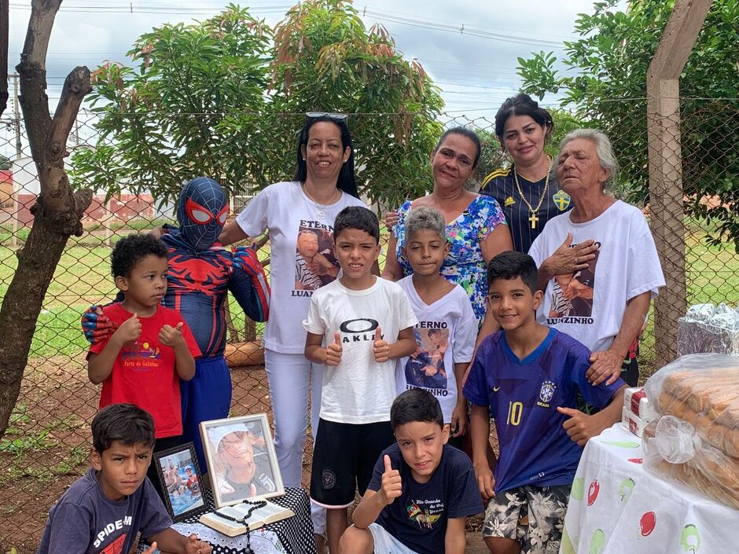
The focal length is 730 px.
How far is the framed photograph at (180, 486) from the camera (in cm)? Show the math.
Edge pixels: (170, 448), (188, 518)
Actual size ≈ 29.5 cm
Size in pixels = sqrt((188 - 170)^2 + (518 - 448)^2) = 72 px
Distance from the camera = focal length * actual size / size in pixels = 730 * 29.5 / 72 = 299.1 cm
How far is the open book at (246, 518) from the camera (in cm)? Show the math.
Edge pixels: (198, 520), (294, 513)
Actual size ≈ 37.9 cm
Size in pixels = sqrt((294 - 198)^2 + (520 - 513)^2) = 96 px
Distance from the camera = focal length * actual size / size in pixels = 730 * 37.9 / 96 = 288.2 cm
